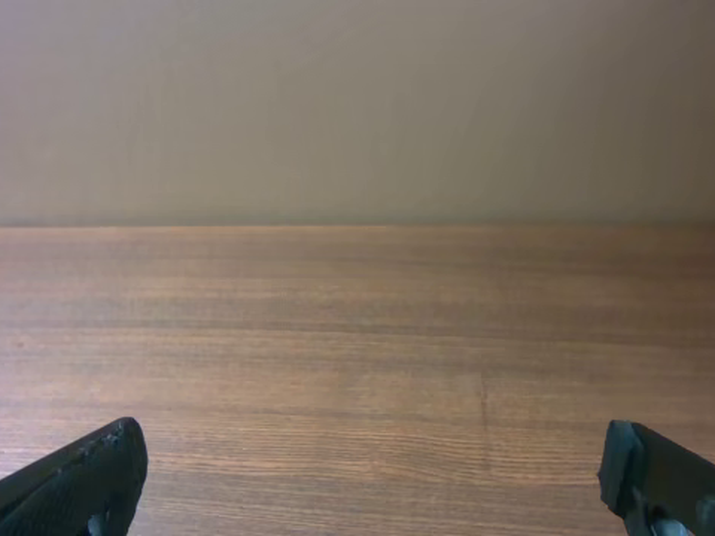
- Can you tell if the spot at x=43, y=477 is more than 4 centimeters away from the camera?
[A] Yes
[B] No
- [A] Yes
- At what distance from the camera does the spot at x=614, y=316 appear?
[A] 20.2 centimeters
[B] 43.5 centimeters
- [B] 43.5 centimeters
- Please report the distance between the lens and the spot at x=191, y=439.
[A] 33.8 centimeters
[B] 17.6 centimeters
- [A] 33.8 centimeters
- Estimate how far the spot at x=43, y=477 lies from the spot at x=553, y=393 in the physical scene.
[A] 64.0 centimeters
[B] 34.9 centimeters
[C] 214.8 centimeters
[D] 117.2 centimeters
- [B] 34.9 centimeters
